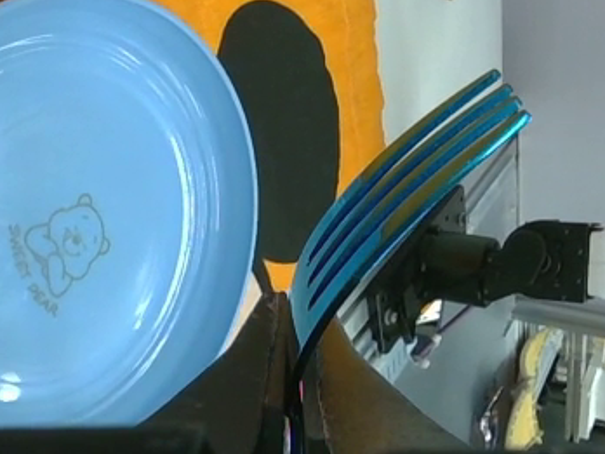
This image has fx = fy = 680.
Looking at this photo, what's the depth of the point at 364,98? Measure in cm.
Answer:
48.9 centimetres.
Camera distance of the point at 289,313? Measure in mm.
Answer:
130 millimetres.
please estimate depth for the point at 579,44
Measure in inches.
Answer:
29.9 inches.
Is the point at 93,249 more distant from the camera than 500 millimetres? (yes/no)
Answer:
No.
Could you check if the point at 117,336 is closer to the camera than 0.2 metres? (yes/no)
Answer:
No.
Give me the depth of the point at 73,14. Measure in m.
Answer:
0.245 metres.
